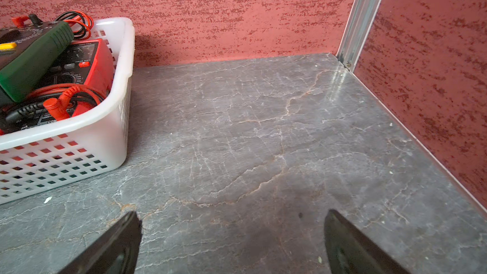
How far from the tips of my gripper is the basket at (49, 165)? In metres, please.
0.194 m
